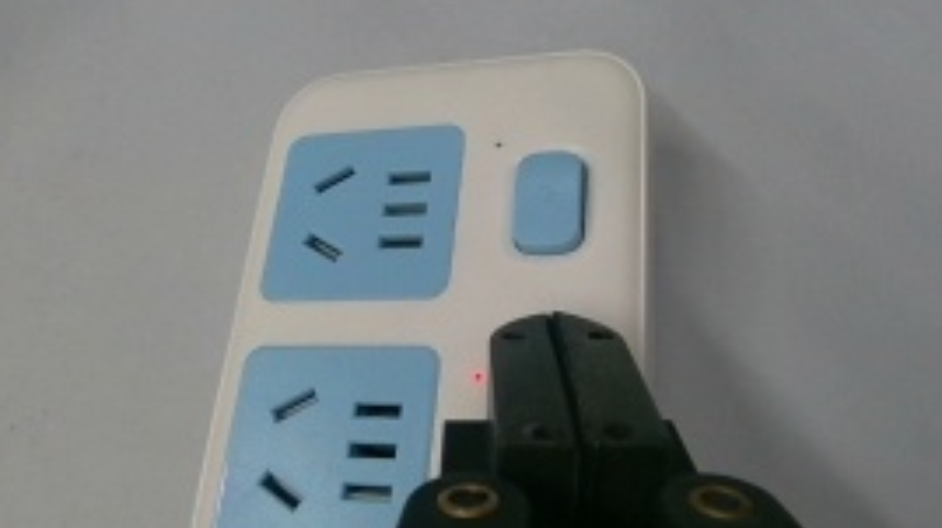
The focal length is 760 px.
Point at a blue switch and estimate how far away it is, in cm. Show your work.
Position in the image: (555, 197)
Endpoints: (516, 202), (583, 202)
Apparent span = 583 - 516 = 67 px
Physical span ≈ 1.1 cm
Distance = focal length * physical span / apparent span = 760 * 1.1 / 67 = 12.5 cm
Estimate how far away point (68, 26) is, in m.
0.223
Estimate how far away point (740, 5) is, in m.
0.165
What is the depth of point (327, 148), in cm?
14.1
